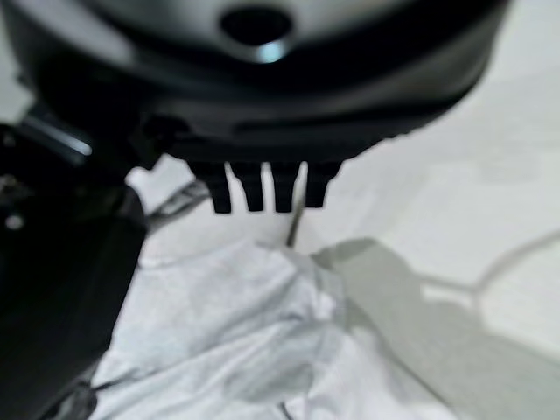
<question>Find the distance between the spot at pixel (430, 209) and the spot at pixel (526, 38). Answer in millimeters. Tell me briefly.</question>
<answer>Straight-line distance, the spot at pixel (430, 209) to the spot at pixel (526, 38): 215 millimeters.</answer>
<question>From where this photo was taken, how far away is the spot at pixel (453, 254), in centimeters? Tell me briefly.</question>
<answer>From the viewpoint of this photo, the spot at pixel (453, 254) is 24.7 centimeters away.</answer>
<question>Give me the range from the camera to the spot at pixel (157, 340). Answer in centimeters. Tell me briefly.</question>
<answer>Seen from the camera, the spot at pixel (157, 340) lies at a depth of 20.7 centimeters.</answer>
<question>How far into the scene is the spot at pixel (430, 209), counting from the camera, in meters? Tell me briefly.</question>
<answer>The spot at pixel (430, 209) sits 0.279 meters from the camera.</answer>
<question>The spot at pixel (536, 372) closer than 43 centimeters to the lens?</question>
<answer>yes</answer>
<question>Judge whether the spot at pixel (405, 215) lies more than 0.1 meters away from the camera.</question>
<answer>yes</answer>
